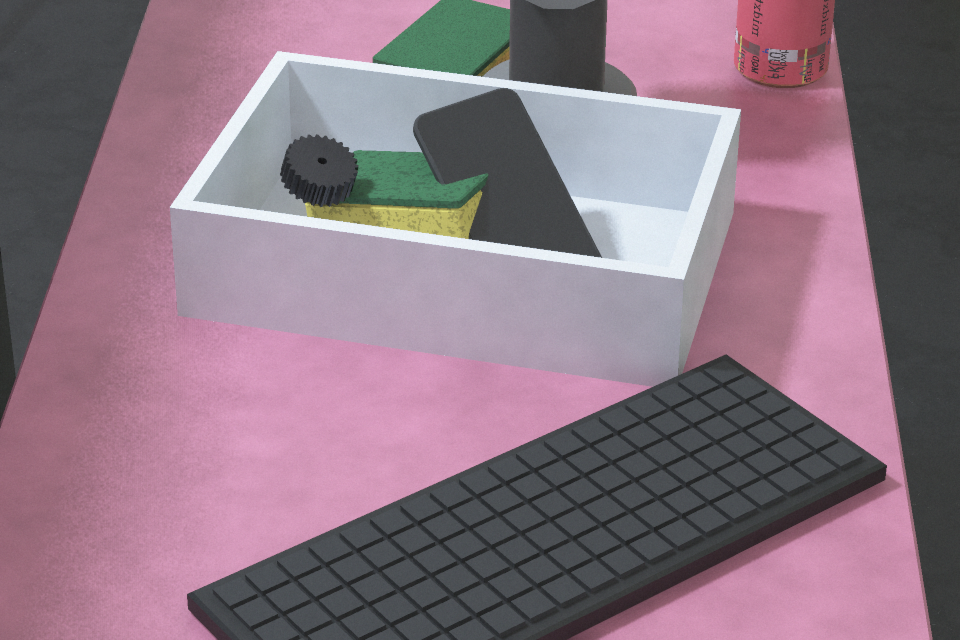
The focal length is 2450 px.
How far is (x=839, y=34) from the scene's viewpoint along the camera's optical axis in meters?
3.235

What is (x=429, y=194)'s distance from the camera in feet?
4.764

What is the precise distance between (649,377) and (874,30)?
1.946 metres

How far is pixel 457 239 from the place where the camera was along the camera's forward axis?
1.384 m

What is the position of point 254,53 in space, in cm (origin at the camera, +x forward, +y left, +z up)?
(173.0, 15.9, 18.8)

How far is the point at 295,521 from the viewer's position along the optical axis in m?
1.291

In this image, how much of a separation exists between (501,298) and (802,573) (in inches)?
9.69

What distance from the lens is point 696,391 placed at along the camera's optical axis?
53.64 inches

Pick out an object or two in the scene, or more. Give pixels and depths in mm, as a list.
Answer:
- phone (512, 169): 1473 mm

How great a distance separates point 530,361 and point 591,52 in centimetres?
26.4

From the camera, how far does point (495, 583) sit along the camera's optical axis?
1224 mm

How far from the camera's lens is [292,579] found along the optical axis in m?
1.230

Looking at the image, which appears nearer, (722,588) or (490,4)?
(722,588)

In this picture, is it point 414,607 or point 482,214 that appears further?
point 482,214

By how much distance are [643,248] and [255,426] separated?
0.291m

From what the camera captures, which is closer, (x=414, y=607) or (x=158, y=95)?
(x=414, y=607)

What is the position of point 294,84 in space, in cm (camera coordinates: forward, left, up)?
(157.0, 11.9, 15.1)

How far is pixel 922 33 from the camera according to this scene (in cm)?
323.9
